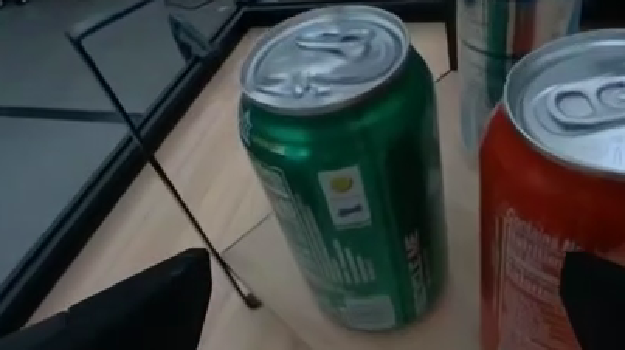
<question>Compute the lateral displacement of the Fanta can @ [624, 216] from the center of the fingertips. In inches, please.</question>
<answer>Right: 1.9 in</answer>
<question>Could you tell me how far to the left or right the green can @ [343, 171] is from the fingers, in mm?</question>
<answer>Left: 11 mm</answer>
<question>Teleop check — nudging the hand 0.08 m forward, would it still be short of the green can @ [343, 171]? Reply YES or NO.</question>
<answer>NO</answer>
